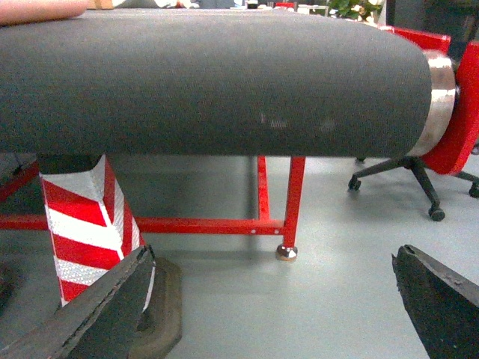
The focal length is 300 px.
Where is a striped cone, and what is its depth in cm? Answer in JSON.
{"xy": [92, 224], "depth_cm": 67.5}
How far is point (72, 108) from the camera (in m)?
0.23
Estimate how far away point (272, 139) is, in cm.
24.8
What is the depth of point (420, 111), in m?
0.23
